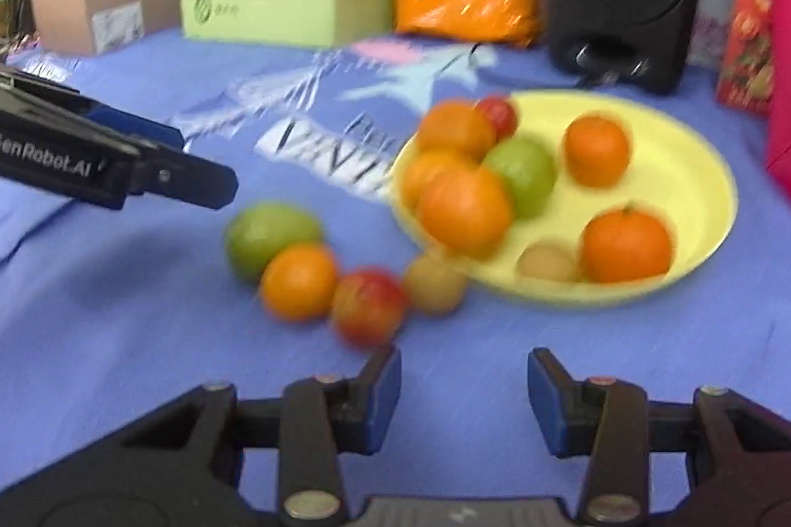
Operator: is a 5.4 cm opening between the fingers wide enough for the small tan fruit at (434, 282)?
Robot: Yep.
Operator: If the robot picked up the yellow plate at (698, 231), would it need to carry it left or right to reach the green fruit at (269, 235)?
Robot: left
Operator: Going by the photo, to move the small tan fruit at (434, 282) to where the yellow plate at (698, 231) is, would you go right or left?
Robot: right
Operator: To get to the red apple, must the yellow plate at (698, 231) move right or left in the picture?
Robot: left
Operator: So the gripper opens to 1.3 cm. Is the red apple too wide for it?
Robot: Yep.
